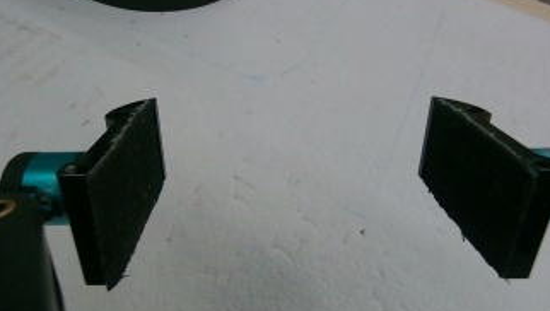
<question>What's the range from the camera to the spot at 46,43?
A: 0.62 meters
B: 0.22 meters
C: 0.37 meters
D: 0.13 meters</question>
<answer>B</answer>
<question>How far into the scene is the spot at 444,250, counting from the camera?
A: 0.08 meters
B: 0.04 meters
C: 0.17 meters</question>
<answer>C</answer>
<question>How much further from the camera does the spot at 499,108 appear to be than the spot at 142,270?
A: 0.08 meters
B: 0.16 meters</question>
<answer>A</answer>
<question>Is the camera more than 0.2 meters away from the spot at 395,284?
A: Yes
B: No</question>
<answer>B</answer>
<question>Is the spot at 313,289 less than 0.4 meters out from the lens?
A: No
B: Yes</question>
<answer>B</answer>
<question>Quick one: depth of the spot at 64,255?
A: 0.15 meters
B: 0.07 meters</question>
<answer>A</answer>
